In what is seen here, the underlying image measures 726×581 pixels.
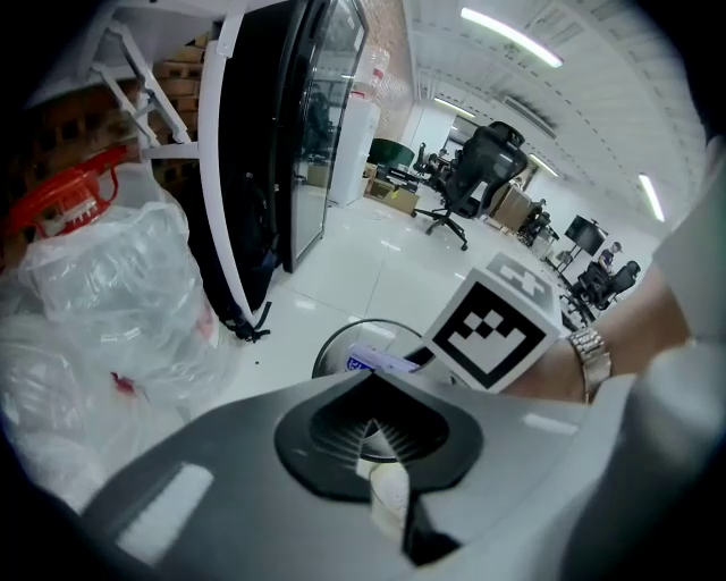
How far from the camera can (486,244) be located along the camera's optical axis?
199.9cm

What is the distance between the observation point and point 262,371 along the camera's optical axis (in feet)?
1.346

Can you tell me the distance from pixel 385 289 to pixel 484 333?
2.311 feet

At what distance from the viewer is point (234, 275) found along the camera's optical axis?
1.103 ft

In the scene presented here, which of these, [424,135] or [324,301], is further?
[424,135]

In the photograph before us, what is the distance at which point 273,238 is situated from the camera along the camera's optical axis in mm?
538

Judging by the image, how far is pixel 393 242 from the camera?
1153mm

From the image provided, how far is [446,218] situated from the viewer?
5.044ft

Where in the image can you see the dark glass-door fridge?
[288, 124]

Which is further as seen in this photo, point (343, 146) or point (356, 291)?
point (343, 146)

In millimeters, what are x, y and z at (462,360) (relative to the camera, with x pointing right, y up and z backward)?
(61, -47, -97)

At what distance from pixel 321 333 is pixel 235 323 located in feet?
0.867

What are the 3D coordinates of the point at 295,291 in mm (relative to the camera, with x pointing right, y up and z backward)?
(-279, -12, -637)

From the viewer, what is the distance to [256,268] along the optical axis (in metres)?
0.481

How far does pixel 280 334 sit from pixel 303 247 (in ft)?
1.265

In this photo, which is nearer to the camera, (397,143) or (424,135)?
(397,143)

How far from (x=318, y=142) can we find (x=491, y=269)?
65.9 centimetres

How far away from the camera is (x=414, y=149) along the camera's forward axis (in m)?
4.100
